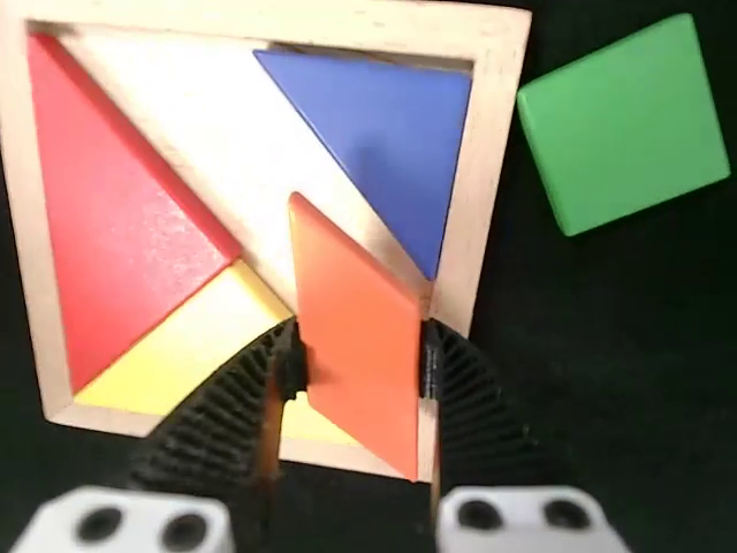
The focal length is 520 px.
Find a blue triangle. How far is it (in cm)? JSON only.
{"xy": [380, 128], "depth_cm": 11.7}
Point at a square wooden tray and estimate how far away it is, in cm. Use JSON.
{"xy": [489, 173], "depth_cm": 11.8}
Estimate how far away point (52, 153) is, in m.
0.130
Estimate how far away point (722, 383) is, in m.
0.138
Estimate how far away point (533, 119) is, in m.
0.111
